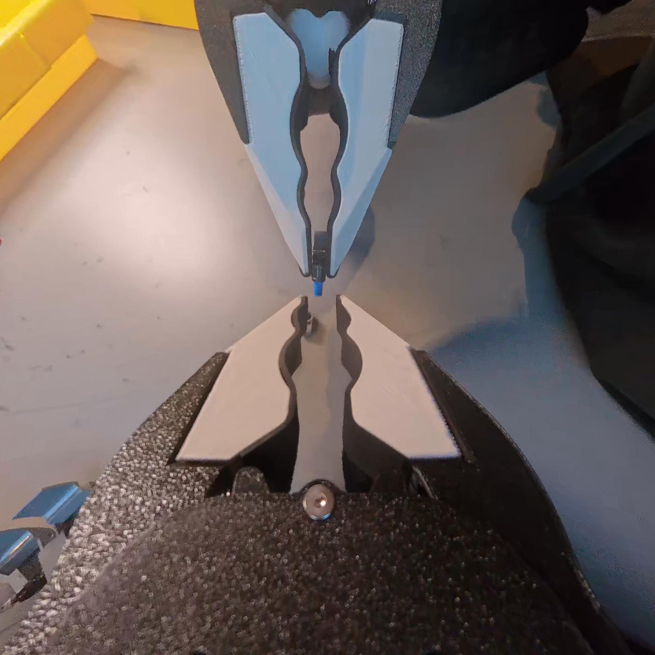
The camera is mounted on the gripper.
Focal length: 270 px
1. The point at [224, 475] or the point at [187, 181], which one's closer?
point at [224, 475]
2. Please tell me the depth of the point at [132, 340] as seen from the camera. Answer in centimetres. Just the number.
18.9
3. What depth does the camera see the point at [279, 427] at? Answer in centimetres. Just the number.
7.0
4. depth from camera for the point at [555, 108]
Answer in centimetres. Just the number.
21.8
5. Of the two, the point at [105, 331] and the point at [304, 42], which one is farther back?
point at [105, 331]
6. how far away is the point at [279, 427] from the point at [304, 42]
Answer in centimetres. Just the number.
16.2
